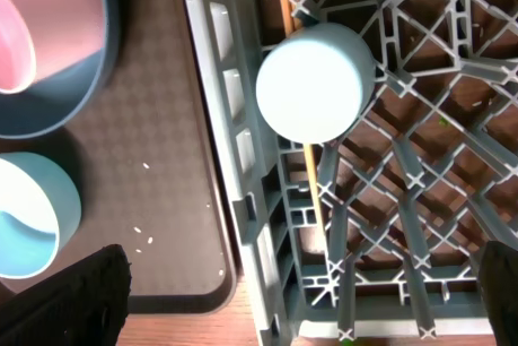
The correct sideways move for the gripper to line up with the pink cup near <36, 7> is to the left.
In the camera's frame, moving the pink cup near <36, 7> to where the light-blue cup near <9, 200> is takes 12.1 centimeters left, 14.8 centimeters down and 13.1 centimeters forward.
